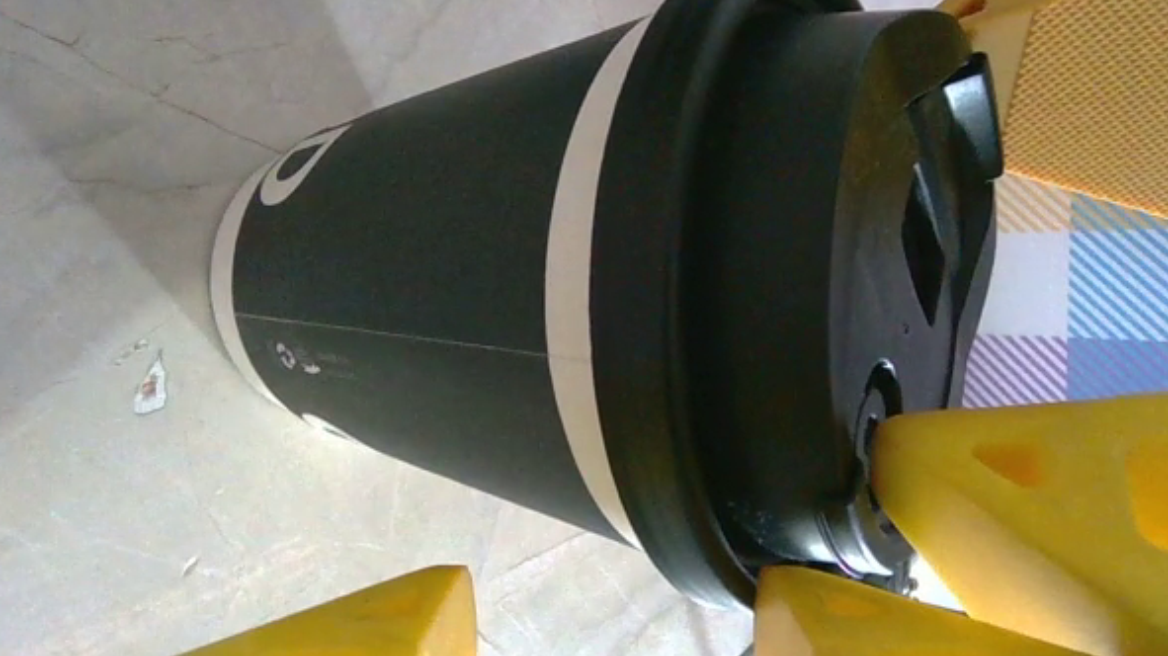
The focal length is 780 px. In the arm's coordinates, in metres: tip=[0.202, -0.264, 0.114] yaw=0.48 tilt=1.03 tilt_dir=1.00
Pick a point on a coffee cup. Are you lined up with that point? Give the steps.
Coffee cup: pixel (423, 334)
Where the gripper would land, going straight down: (196, 497)
Gap right in the picture ≈ -0.009 m (measured in the arm's xy plane; from this camera angle, the point appears right of the landing spot)
Gap up in the picture ≈ 0.033 m
Picture right, in the arm's axes = (cos(yaw), sin(yaw)) = (cos(0.48), sin(0.48)) = (0.887, 0.462)
Picture up, in the arm's axes = (-sin(yaw), cos(yaw)) = (-0.462, 0.887)
Move = gap right × picture right + gap up × picture up = -0.009 × (0.887, 0.462) + 0.033 × (-0.462, 0.887) = (-0.023, 0.025) m
New position = tip + move = (0.202, -0.264) + (-0.023, 0.025) = (0.179, -0.239) m
Length of the move = √((-0.023)² + 0.025²) = 0.034 m
Lined up (within 0.02 m)? 0.034 ≥ 0.02, so no
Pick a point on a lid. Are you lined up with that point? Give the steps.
Lid: pixel (777, 275)
Where the gripper would land, going straight down: (196, 497)
Gap right in the picture ≈ -0.006 m (measured in the arm's xy plane; from this camera angle, the point appears right of the landing spot)
Gap up in the picture ≈ 0.039 m
Picture right, in the arm's axes = (cos(yaw), sin(yaw)) = (cos(0.48), sin(0.48)) = (0.887, 0.462)
Picture up, in the arm's axes = (-sin(yaw), cos(yaw)) = (-0.462, 0.887)
Move = gap right × picture right + gap up × picture up = -0.006 × (0.887, 0.462) + 0.039 × (-0.462, 0.887) = (-0.023, 0.032) m
New position = tip + move = (0.202, -0.264) + (-0.023, 0.032) = (0.179, -0.232) m
Length of the move = √((-0.023)² + 0.032²) = 0.039 m
Lined up (within 0.02 m)? 0.039 ≥ 0.02, so no
